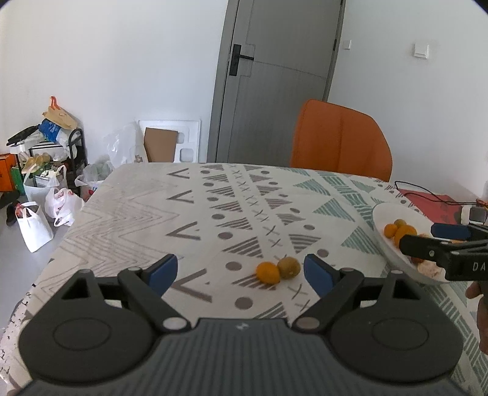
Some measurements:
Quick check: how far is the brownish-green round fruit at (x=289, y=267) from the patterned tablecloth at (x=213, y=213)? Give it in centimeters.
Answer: Just about 13.8 cm.
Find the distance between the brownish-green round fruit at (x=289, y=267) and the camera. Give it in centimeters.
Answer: Roughly 23.8 cm.
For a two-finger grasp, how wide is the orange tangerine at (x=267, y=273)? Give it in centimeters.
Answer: It's about 2.6 cm across.
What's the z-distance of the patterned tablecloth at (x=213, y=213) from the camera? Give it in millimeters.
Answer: The depth is 325 mm.
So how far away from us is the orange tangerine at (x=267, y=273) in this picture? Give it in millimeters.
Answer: Estimated at 230 mm.
